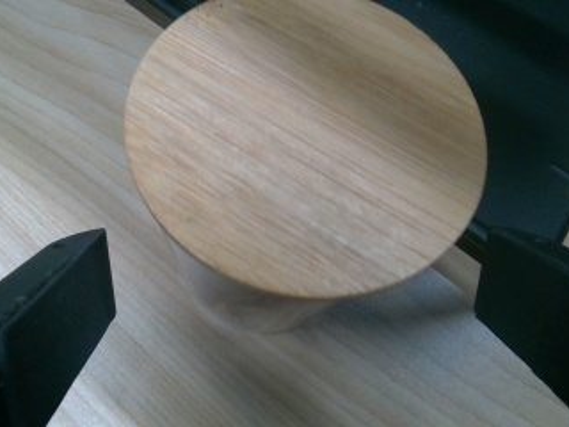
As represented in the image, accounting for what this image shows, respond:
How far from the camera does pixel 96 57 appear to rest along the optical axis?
171 millimetres

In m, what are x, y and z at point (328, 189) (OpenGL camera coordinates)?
(0.007, 0.004, -0.067)

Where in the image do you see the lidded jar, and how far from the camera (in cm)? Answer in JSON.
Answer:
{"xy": [304, 146], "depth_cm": 6.9}

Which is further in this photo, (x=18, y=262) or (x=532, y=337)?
(x=18, y=262)

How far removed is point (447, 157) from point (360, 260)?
1.06 inches

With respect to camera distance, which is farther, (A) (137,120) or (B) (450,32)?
(B) (450,32)

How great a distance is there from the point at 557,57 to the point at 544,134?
0.05m

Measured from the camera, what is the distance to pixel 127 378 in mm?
125

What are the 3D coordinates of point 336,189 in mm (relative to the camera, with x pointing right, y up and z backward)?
(9, 4, -67)

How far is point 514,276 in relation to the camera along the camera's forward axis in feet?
0.26

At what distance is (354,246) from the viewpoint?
64mm

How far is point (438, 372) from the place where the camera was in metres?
0.14

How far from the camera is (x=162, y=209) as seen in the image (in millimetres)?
61

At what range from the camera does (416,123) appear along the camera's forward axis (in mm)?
75

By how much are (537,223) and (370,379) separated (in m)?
0.09

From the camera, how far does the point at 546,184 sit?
0.529 ft

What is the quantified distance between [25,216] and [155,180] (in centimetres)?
10.9

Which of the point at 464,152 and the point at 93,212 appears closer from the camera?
the point at 464,152
